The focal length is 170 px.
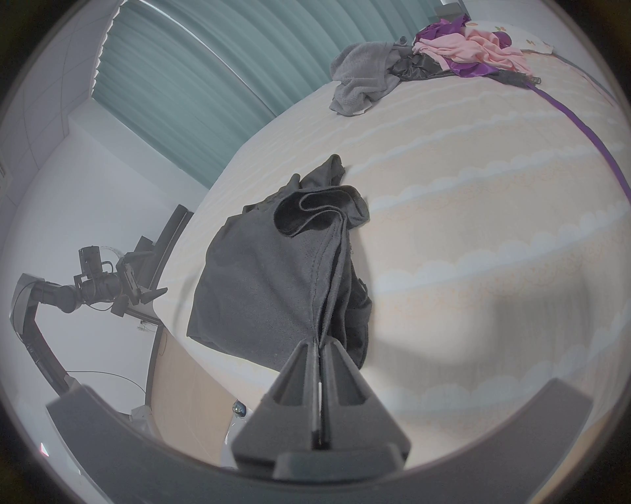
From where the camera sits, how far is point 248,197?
37.7 centimetres

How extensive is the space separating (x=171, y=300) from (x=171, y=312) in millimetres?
70

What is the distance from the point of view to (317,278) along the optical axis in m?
0.122

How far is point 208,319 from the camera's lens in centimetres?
19.4

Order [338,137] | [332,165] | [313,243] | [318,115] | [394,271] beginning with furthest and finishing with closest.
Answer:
[318,115], [338,137], [332,165], [313,243], [394,271]

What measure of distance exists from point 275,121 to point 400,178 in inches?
45.92

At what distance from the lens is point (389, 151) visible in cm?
17.6

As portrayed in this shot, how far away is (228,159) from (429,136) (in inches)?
89.73

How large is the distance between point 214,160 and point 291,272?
7.899ft

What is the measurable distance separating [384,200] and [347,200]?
3.6 cm

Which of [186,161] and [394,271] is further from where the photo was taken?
[186,161]

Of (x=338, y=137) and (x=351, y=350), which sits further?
(x=338, y=137)

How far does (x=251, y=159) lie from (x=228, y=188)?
150 millimetres

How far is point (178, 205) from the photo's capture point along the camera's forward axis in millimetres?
1925

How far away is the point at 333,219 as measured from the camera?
14.8cm

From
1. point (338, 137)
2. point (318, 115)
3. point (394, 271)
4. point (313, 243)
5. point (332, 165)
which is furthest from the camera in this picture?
point (318, 115)

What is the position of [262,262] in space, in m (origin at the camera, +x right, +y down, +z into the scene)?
(-0.057, 0.011, 0.177)

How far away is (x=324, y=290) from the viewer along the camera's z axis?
110 millimetres

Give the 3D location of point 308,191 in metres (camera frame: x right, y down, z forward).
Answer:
(-0.006, -0.054, 0.147)

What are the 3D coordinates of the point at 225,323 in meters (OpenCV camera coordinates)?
(-0.101, 0.080, 0.170)

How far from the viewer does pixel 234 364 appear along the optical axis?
157mm

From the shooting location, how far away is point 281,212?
0.524 feet

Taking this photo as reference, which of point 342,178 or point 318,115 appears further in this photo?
point 318,115
